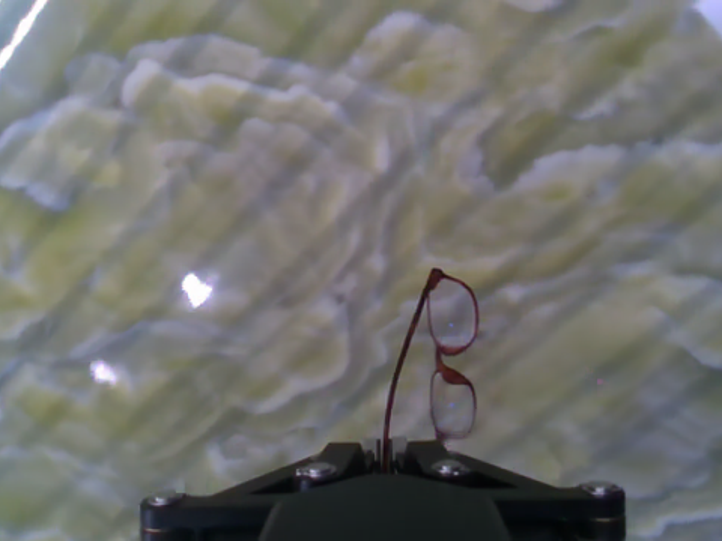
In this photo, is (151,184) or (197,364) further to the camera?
(197,364)

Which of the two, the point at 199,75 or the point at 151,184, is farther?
the point at 151,184

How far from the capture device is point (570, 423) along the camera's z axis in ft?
1.257

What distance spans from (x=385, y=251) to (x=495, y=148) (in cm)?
8.1

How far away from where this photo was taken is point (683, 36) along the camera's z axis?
31.3 centimetres

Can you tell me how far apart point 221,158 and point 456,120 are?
5.06 inches

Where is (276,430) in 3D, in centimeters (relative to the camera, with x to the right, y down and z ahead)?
(-5.2, 9.8, 42.2)

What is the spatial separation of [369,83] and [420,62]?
0.092 feet

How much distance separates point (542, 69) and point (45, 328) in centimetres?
32.7

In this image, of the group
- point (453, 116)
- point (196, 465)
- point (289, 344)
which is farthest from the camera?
point (196, 465)

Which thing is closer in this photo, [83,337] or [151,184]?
[151,184]

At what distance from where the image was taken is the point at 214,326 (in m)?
0.407

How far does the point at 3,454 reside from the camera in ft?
1.528

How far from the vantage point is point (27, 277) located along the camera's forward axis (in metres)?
0.419

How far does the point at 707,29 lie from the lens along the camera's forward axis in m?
0.310

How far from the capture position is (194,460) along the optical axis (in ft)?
1.444

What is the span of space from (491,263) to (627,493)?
0.160 m

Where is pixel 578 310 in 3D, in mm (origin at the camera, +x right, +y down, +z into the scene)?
(118, 22, 362)

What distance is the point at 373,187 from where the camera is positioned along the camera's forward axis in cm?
36.3

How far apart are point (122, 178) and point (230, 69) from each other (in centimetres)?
8.9

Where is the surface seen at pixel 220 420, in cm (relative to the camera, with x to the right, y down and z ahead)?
(-8.7, 9.2, 42.7)

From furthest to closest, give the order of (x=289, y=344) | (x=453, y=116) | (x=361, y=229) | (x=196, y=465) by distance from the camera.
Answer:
(x=196, y=465)
(x=289, y=344)
(x=361, y=229)
(x=453, y=116)

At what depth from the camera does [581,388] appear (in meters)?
0.376
